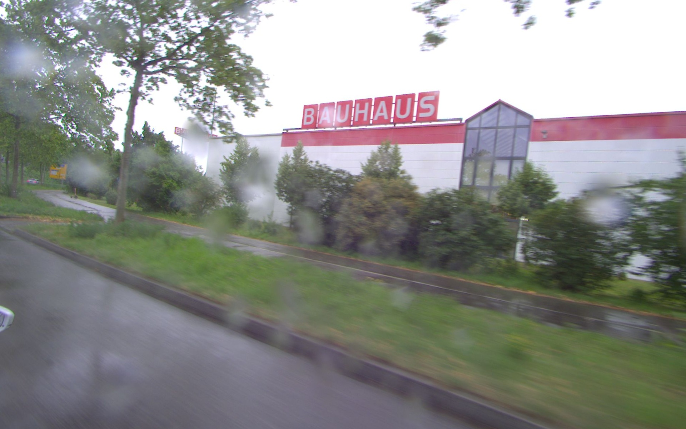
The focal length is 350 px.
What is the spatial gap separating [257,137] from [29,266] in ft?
107

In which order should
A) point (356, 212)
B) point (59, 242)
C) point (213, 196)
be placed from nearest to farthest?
point (59, 242) → point (356, 212) → point (213, 196)

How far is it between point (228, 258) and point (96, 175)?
1903 inches

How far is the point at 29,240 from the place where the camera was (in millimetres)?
9600

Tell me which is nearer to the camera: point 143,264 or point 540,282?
point 143,264

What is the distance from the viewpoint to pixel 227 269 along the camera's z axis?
24.2 feet

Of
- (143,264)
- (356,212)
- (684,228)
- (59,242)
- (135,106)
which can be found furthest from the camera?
(356,212)

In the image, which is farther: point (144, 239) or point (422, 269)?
point (422, 269)

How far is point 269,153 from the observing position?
3633 centimetres

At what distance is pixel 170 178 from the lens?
23.5 metres

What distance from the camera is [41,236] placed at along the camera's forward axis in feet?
30.8

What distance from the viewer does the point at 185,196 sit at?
23926 mm

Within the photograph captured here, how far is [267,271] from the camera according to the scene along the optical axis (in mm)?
7782

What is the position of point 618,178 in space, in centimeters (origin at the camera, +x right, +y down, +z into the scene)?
(1565, -253, 2013)

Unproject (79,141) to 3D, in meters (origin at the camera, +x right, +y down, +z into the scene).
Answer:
(-15.04, -4.52, 20.01)

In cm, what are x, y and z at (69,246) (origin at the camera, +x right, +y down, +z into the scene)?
(-646, 51, 827)

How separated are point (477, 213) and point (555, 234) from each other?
92.6 inches

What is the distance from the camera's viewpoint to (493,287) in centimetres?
1048

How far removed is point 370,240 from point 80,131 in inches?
728

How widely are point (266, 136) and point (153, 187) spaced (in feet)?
48.5

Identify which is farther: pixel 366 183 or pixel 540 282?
pixel 366 183

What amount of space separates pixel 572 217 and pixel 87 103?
25020 millimetres

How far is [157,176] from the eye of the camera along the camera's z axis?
23.4m
